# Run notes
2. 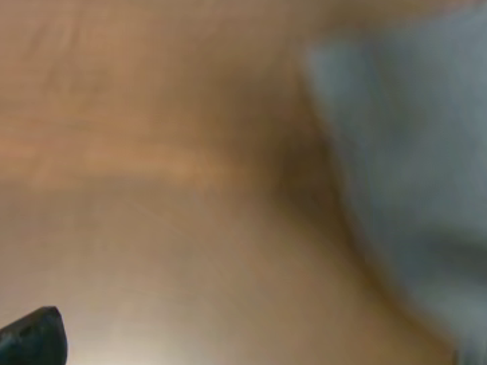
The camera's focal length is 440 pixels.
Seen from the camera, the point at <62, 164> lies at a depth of 27 centimetres.
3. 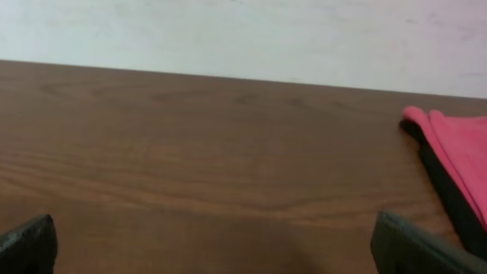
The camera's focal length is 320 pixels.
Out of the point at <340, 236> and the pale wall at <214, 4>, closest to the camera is the point at <340, 236>.
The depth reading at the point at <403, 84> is 62 centimetres.
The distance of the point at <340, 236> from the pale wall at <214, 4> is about 41 centimetres.
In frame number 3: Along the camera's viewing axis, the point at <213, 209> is 33 centimetres out.
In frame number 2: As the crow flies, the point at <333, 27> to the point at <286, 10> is 4 centimetres.
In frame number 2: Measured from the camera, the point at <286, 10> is 31 centimetres away.
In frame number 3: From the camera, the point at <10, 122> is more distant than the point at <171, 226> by 11 centimetres.
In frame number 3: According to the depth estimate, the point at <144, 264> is 27 centimetres from the camera.
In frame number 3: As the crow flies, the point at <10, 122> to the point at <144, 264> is 31 centimetres.
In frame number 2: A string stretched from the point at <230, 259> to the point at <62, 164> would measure 12 centimetres.
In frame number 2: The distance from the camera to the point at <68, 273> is 26 centimetres.
